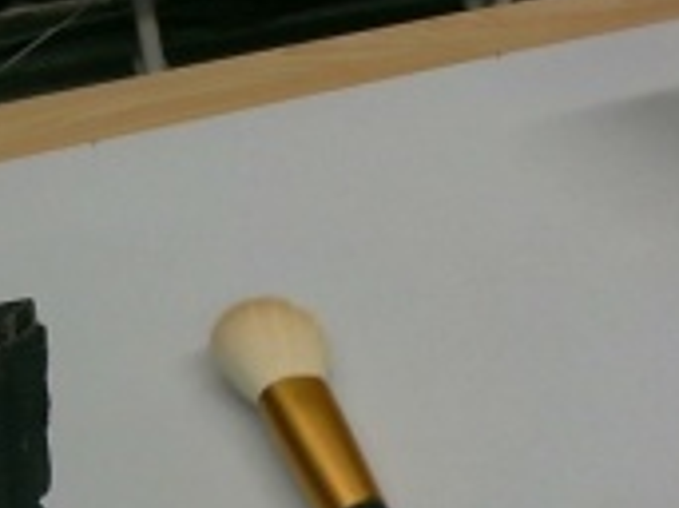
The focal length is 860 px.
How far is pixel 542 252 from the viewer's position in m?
0.31

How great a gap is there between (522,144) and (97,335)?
0.19 metres

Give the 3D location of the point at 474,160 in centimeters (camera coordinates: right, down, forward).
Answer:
(5.5, -3.7, 36.0)

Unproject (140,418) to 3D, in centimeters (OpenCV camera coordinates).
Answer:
(-5.9, 4.9, 25.2)

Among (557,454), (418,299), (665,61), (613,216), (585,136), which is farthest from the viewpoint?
(665,61)

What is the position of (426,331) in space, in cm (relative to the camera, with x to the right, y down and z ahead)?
(2.8, 2.5, 28.0)

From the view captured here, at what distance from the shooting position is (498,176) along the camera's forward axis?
35.1 cm

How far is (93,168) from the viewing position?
1.189 feet

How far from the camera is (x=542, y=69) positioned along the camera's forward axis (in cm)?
42.3

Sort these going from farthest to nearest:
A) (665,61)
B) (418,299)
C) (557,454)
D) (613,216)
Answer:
(665,61), (613,216), (418,299), (557,454)

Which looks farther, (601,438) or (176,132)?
(176,132)

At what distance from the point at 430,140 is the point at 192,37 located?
1700 millimetres

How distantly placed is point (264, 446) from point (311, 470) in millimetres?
29

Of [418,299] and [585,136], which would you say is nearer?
[418,299]

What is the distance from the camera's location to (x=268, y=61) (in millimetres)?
482

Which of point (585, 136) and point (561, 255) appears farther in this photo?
point (585, 136)

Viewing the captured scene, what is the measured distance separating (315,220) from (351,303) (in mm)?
50

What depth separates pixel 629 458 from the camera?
0.24 m

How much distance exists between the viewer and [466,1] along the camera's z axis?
2.07m

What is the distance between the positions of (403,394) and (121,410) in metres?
0.09

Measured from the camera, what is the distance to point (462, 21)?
51.8cm

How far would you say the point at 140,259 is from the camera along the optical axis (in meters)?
0.31

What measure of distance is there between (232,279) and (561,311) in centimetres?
11.2
